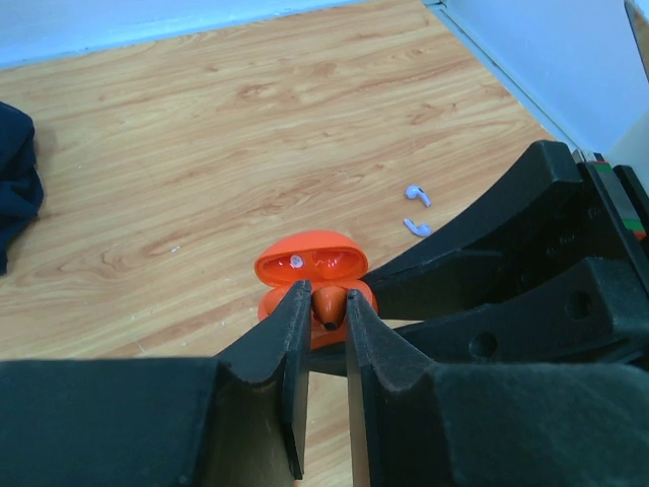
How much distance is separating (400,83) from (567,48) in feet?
0.862

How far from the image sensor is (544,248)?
140 millimetres

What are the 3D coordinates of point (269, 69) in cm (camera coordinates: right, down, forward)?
(-8.9, -25.6, 56.9)

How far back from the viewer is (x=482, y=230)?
14.3cm

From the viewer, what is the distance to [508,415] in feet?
0.101

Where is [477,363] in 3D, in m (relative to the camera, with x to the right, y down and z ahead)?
(0.047, 0.038, 0.127)

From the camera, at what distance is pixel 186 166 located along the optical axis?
46.8 centimetres

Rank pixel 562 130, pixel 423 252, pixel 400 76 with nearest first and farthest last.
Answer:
pixel 423 252, pixel 400 76, pixel 562 130

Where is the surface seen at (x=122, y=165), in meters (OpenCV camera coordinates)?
(-0.244, -0.095, 0.460)

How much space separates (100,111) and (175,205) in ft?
0.602

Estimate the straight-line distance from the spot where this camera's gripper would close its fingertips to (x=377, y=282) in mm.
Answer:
28

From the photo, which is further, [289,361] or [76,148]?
[76,148]

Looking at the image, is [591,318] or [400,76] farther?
[400,76]

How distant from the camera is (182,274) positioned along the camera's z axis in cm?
40.0

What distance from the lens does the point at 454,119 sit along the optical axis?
55.5 centimetres

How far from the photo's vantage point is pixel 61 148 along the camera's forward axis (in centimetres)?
46.3

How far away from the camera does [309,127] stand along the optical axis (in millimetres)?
519

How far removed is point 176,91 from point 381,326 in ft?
1.740

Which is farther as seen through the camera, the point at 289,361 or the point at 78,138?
the point at 78,138

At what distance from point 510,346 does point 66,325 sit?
389mm

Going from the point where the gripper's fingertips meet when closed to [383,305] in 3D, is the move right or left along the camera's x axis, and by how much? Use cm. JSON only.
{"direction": "right", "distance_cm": 2.5}

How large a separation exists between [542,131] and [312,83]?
334mm

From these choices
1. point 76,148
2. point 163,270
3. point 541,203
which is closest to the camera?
point 541,203

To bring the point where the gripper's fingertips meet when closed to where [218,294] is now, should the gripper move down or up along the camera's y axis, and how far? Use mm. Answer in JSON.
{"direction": "down", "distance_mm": 29}

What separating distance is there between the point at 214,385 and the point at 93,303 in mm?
402

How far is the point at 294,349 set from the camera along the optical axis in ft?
0.300

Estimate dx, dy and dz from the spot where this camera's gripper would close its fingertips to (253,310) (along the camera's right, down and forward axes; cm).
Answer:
(-7.5, 4.4, 23.9)
